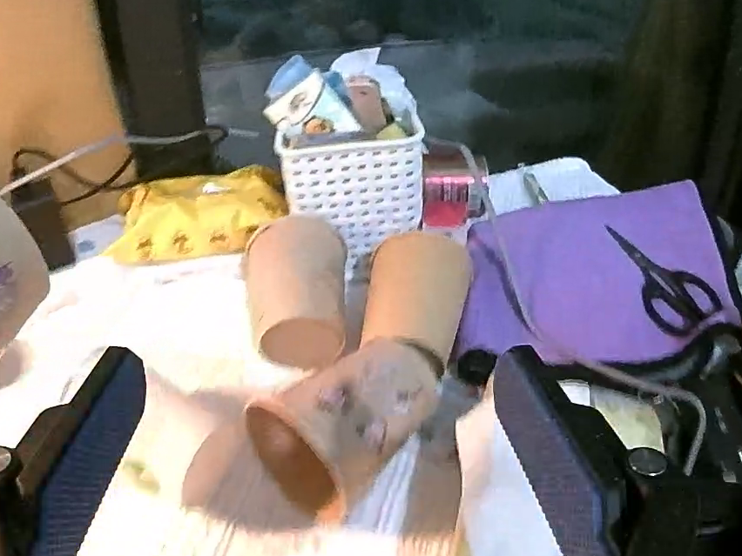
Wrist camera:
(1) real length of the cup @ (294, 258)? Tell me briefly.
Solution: Roughly 102 millimetres.
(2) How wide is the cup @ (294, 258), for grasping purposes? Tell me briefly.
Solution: Around 62 millimetres across.
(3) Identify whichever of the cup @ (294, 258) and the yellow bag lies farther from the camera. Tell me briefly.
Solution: The yellow bag is the farther one.
